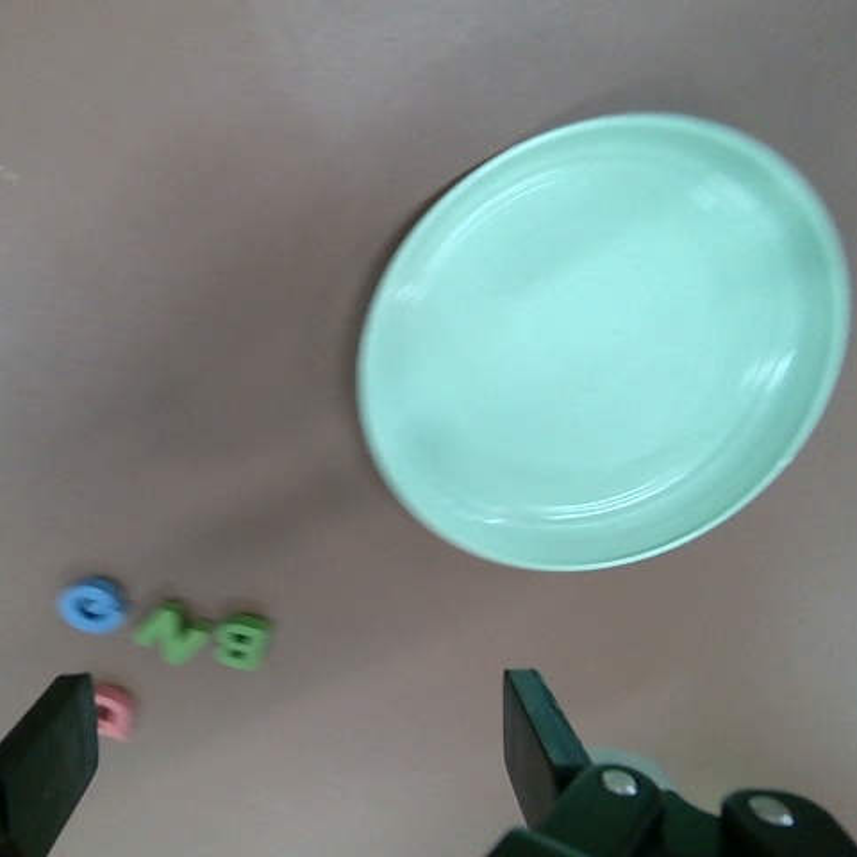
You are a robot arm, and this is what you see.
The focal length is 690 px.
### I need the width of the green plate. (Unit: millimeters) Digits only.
199

